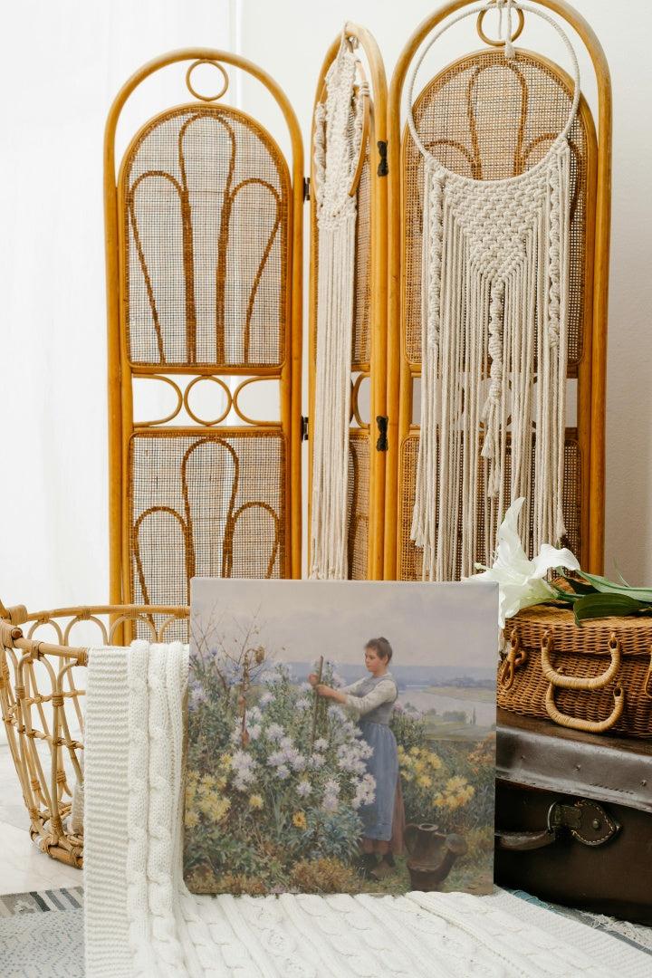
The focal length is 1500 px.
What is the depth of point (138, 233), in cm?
267.3
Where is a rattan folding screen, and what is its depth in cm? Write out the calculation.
Position in the image: (202, 339)
Endpoints: (186, 600), (206, 49)
Apparent span = sqrt((206 - 186)**2 + (600 - 49)**2) = 551 px
Actual span ~ 99.7 cm
Depth = focal length * actual span / apparent span = 1500 * 99.7 / 551 = 271.4 cm
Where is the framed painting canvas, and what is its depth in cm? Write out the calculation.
Position in the image: (340, 736)
Endpoints: (266, 892), (413, 584)
Apparent span = sqrt((413 - 266)**2 + (892 - 584)**2) = 341 px
Actual span ~ 42.3 cm
Depth = focal length * actual span / apparent span = 1500 * 42.3 / 341 = 186.1 cm
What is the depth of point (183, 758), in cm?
187.6
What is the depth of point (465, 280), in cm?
237.8
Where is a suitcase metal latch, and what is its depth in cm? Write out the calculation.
Position in the image: (582, 821)
Endpoints: (548, 813), (618, 830)
Apparent span = sqrt((618 - 548)**2 + (830 - 813)**2) = 72 px
Actual span ~ 9.2 cm
Depth = focal length * actual span / apparent span = 1500 * 9.2 / 72 = 191.7 cm
